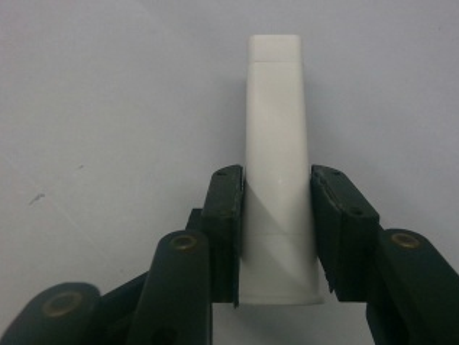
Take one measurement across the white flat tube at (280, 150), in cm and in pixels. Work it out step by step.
Physical span: about 7.5 cm
Opposite edges: (280, 35), (280, 303)
Span in pixels = 303 - 35 = 268 px
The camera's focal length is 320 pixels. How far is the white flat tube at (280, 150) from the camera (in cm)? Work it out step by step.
Depth = focal length * physical span / span in pixels = 320 * 7.5 / 268 = 9.0 cm
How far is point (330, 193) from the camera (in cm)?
7.8
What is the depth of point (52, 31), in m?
0.13
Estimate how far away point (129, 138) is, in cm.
12.3
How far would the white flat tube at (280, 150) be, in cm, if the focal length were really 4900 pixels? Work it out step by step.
Depth = focal length * physical span / span in pixels = 4900 * 7.5 / 268 = 137.1 cm
